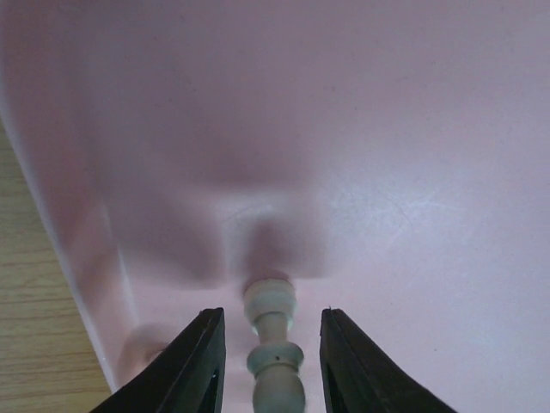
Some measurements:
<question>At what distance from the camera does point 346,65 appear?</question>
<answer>7.3 cm</answer>
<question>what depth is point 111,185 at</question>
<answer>8.4 cm</answer>
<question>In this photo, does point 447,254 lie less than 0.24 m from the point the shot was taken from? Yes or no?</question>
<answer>Yes</answer>
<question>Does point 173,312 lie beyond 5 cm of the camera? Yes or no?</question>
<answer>Yes</answer>
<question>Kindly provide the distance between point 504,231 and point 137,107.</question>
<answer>11.0 cm</answer>
